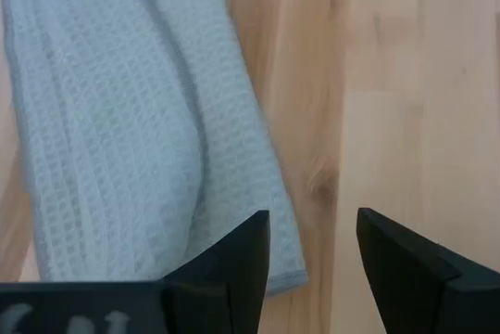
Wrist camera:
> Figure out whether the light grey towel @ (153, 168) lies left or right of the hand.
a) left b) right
a
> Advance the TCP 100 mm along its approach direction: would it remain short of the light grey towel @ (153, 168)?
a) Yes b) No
b
